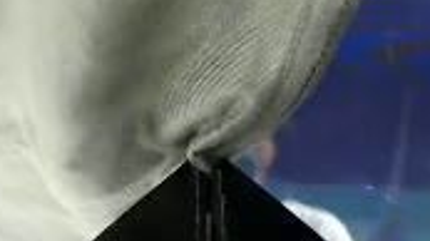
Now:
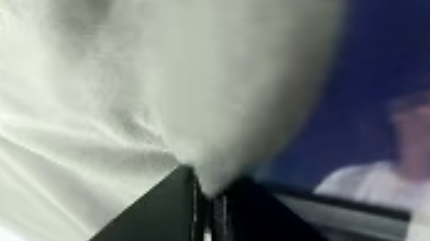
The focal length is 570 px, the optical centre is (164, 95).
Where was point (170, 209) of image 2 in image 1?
on the gripper
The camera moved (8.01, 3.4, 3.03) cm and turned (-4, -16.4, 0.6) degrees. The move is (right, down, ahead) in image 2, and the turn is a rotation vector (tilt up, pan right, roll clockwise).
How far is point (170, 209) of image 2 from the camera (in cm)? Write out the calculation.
Same point in image 1: it moves with the camera, so can't triangulate
Estimated depth ≈ 13.1 cm
